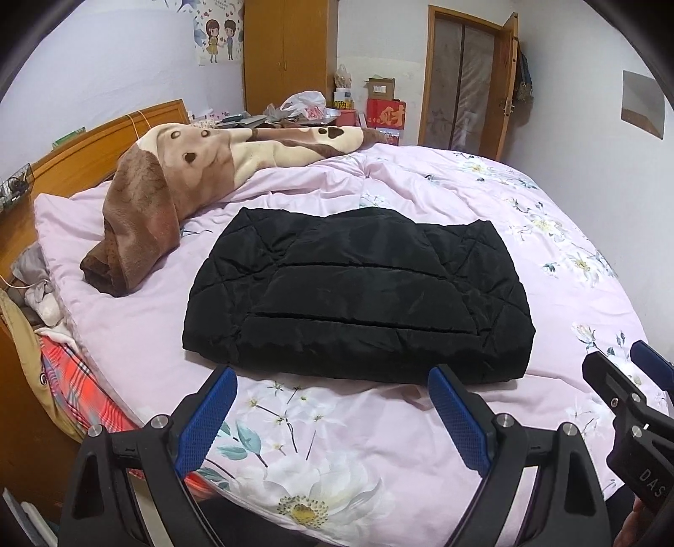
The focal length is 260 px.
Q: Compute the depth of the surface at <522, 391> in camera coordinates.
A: 23.3 cm.
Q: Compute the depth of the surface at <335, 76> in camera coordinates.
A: 189.6 cm.
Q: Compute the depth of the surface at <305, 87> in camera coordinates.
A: 175.8 cm.
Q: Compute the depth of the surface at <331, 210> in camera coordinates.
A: 62.1 cm.
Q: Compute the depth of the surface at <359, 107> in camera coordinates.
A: 218.6 cm.
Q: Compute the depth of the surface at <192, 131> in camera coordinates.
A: 54.8 cm.
